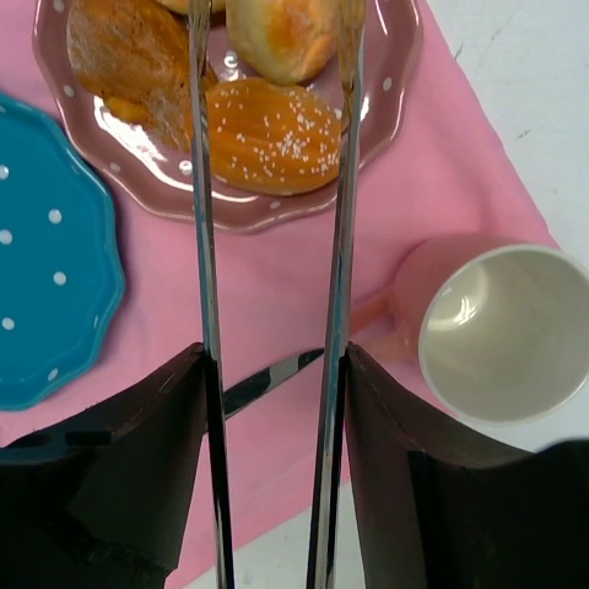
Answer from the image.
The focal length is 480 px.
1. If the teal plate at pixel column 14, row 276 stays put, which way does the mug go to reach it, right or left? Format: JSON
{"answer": "left"}
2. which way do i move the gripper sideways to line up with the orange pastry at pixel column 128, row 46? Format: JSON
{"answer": "left"}
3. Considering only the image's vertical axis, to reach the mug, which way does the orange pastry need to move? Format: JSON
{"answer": "down"}
